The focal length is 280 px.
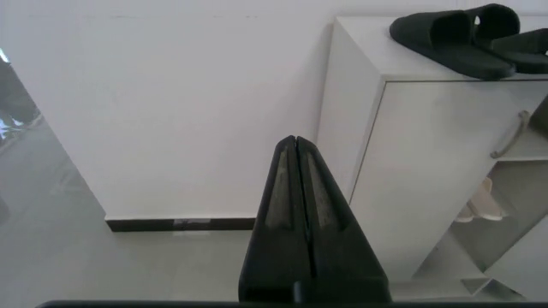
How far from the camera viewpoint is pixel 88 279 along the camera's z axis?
22.57 inches

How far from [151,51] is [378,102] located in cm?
31.8

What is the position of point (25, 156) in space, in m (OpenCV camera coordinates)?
(-0.724, -0.006, 0.806)

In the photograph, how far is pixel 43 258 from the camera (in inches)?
23.60

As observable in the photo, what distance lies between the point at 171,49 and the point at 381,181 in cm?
33.7

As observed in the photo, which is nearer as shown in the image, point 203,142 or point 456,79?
point 456,79

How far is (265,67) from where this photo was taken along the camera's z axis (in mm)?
420

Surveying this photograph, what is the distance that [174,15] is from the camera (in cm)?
36.8

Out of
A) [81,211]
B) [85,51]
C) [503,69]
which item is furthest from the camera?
[81,211]

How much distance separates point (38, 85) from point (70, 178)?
420 mm

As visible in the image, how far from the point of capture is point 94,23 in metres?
0.369

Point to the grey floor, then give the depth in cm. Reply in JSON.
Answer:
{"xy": [128, 256], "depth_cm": 61.1}

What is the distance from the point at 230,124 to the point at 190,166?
12.8cm

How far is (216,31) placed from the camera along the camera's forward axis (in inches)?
15.08

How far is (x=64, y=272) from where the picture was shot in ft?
1.906

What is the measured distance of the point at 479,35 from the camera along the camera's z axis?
0.304 m

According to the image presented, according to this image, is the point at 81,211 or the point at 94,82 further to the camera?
the point at 81,211

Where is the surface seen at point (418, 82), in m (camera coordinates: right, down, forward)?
(0.134, -0.070, 0.258)

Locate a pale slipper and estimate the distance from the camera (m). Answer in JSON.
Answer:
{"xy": [484, 201], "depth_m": 0.464}
